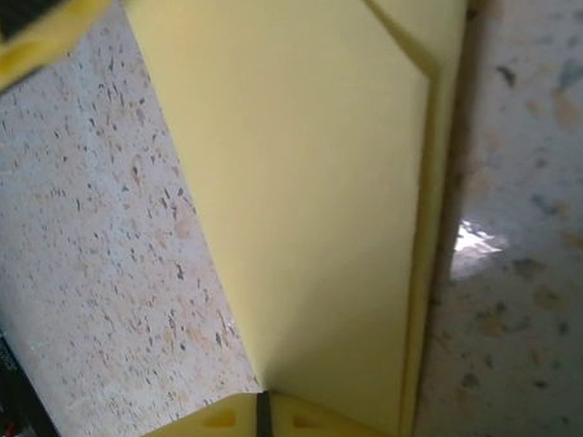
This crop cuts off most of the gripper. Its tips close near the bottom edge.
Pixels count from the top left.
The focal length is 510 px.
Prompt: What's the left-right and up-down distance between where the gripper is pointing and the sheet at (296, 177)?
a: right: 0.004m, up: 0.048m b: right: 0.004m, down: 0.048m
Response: a

